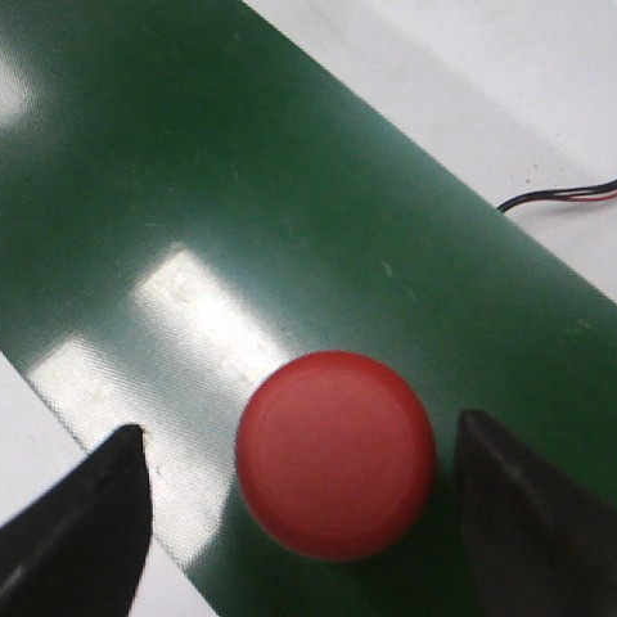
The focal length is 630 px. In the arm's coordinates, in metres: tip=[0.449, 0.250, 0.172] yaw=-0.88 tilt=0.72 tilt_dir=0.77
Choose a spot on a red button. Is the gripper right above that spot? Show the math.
Red button: at (338, 453)
Where the gripper would land: (312, 468)
Gap right in the picture ≈ 0.005 m
Gap up in the picture ≈ 0.003 m
Picture right, in the arm's axes = (cos(yaw), sin(yaw)) = (cos(-0.88), sin(-0.88)) = (0.637, -0.771)
Picture up, in the arm's axes = (-sin(yaw), cos(yaw)) = (0.771, 0.637)
Move = gap right × picture right + gap up × picture up = 0.005 × (0.637, -0.771) + 0.003 × (0.771, 0.637) = (0.005, -0.002) m
New position = tip + move = (0.449, 0.250) + (0.005, -0.002) = (0.454, 0.248) m
Distance to move = √(0.005² + (-0.002)²) = 0.005 m
Lined up (within 0.02 m)? 0.005 < 0.02, so yes
